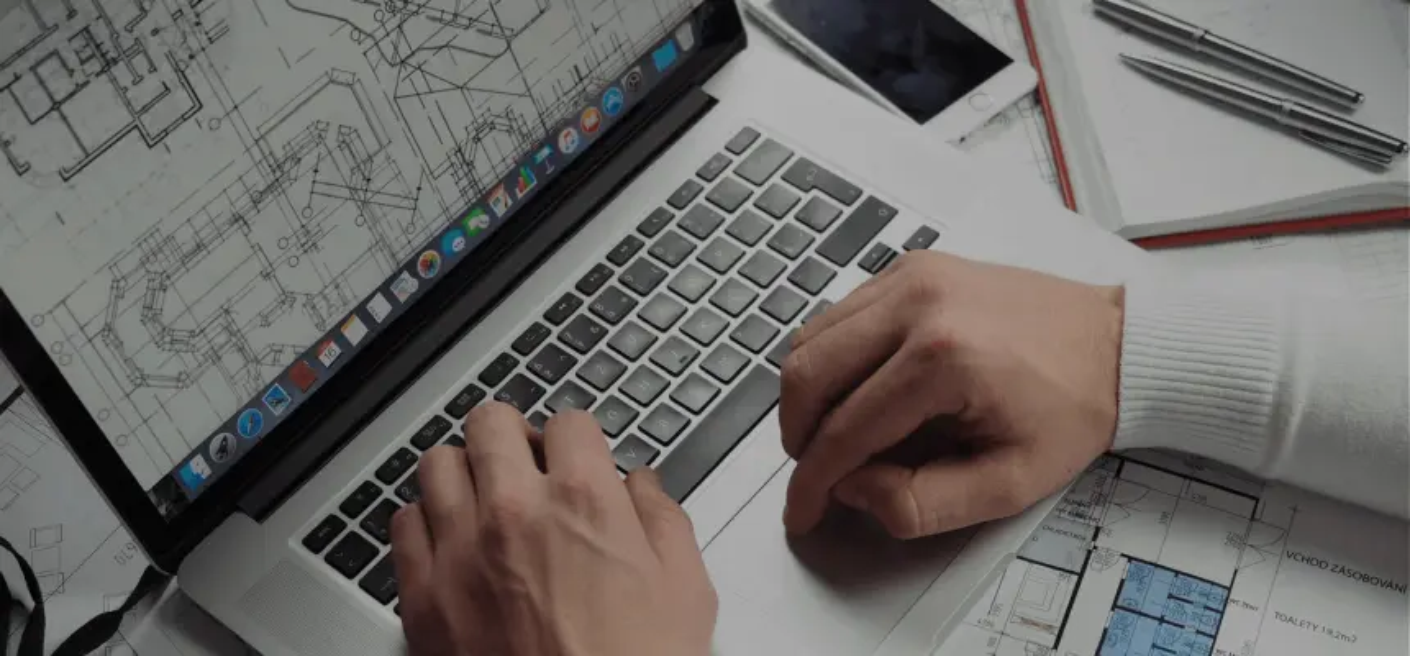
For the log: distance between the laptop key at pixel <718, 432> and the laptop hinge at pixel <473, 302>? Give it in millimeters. 113mm.
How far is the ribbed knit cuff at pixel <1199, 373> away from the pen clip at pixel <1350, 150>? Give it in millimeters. 155mm.
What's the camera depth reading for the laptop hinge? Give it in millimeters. 832mm.
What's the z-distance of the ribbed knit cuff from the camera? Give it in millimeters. 788mm.
